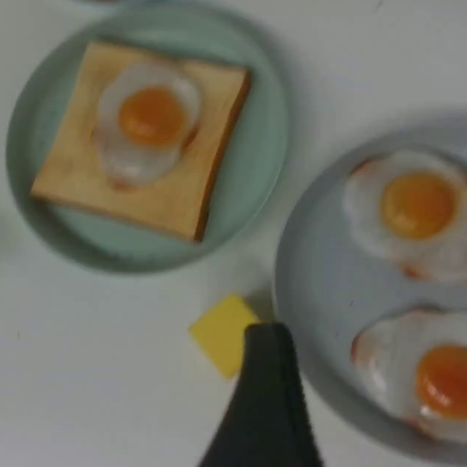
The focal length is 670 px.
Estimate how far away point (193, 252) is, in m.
0.416
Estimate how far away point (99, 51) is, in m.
0.452
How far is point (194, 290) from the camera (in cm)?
41.5
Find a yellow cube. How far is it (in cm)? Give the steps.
Location: (219, 328)
Edge pixels: (206, 355), (256, 315)
Span in the image = sqrt((256 - 206)**2 + (355 - 315)**2) = 64 px
Physical span ~ 3.5 cm
Distance from the camera = focal length * physical span / span in the image = 670 * 3.5 / 64 = 36.6 cm
